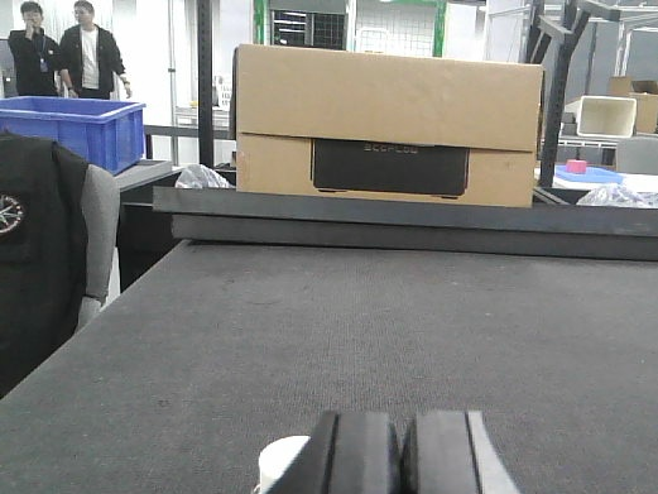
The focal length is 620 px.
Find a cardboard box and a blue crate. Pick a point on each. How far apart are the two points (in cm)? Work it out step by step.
Cardboard box: at (385, 120), depth: about 98.0 cm
Blue crate: at (68, 125), depth: about 118.4 cm
Offset across the image: about 59.9 cm
Depth offset = 118.4 - 98.0 = 20.4 cm
Straight-line distance = sqrt(offset across the image^2 + depth offset^2) = sqrt(59.9^2 + 20.4^2) = 63.3 cm
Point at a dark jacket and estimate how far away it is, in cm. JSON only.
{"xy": [39, 253], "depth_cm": 95.6}
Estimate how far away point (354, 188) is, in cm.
100.9
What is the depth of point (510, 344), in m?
0.63
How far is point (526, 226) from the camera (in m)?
0.94
